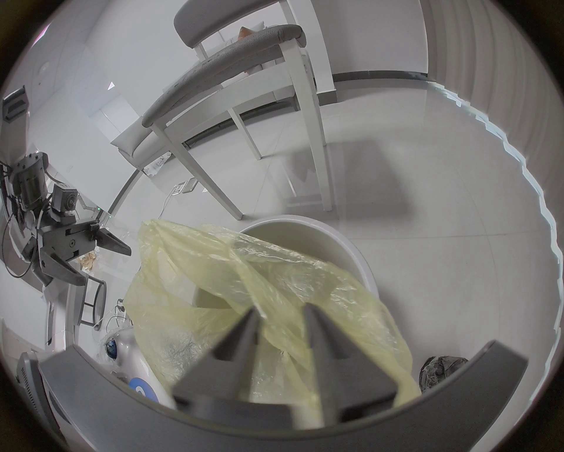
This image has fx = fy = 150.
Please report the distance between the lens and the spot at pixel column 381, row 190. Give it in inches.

That's 16.8 inches.

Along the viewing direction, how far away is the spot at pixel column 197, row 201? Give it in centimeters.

Roughly 77.6 centimeters from the viewpoint.

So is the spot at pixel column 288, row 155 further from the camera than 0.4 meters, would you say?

Yes.

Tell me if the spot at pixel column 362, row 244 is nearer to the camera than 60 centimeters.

Yes.

